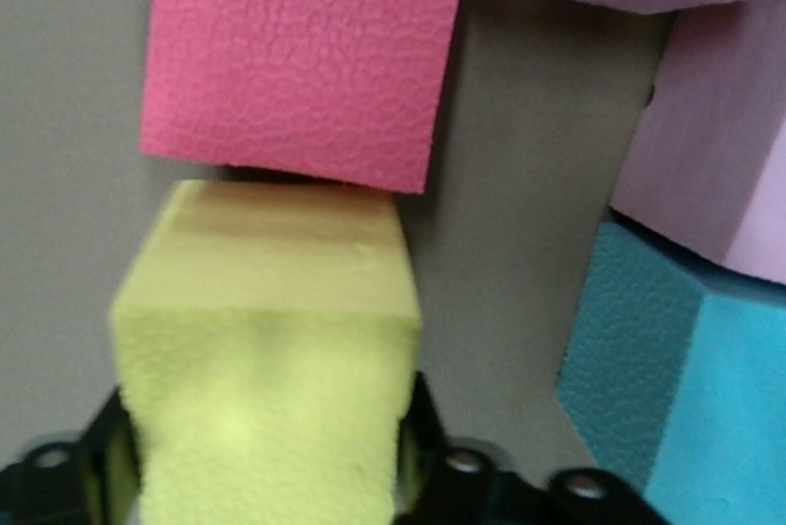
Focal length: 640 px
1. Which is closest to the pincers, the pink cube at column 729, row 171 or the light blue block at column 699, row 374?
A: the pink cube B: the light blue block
B
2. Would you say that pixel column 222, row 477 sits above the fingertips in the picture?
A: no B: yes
A
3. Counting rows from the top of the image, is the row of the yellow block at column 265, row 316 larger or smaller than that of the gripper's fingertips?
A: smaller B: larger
A
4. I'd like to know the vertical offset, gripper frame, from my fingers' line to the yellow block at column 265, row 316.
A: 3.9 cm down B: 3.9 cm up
B
